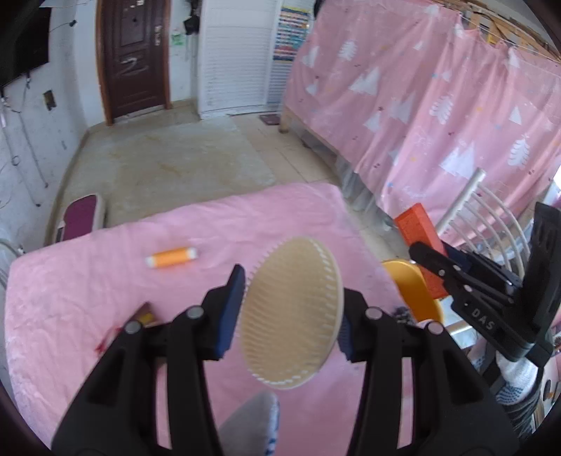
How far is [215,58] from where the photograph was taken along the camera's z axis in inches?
61.49

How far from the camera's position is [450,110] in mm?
768

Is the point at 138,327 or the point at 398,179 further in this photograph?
the point at 398,179

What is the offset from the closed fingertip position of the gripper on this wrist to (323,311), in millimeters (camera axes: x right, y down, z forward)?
(16, 0, -51)

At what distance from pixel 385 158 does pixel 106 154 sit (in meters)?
2.301

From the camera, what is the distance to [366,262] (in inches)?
9.64

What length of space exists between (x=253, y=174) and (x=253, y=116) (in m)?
1.049

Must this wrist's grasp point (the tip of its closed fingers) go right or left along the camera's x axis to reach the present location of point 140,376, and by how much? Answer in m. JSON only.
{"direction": "left", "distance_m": 0.046}

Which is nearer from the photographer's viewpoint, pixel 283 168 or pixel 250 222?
pixel 250 222

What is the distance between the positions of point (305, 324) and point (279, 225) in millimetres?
181

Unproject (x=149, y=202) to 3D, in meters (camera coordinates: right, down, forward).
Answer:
(-0.865, -0.122, 1.202)

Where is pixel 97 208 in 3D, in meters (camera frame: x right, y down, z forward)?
(-1.119, -0.078, 0.941)

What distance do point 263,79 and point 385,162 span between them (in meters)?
1.693

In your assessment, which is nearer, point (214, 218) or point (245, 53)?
point (214, 218)

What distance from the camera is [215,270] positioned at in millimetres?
215

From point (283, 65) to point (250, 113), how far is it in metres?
0.685

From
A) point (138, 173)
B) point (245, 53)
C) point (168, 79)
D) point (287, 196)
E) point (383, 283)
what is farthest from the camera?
point (168, 79)

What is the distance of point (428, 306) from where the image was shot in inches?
14.29

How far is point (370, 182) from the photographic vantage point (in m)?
1.227

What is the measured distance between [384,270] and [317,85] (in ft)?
5.188

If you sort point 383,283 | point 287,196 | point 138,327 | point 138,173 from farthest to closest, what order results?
point 138,173, point 287,196, point 383,283, point 138,327

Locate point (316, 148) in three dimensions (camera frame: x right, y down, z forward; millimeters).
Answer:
(259, -573, 1622)

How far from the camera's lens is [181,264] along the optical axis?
21.1 centimetres

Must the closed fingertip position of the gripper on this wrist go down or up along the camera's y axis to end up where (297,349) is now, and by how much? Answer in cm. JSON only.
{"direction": "down", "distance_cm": 2.0}

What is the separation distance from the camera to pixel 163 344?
62 mm

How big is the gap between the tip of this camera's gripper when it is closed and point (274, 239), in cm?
11.7

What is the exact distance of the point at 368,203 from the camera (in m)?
1.281
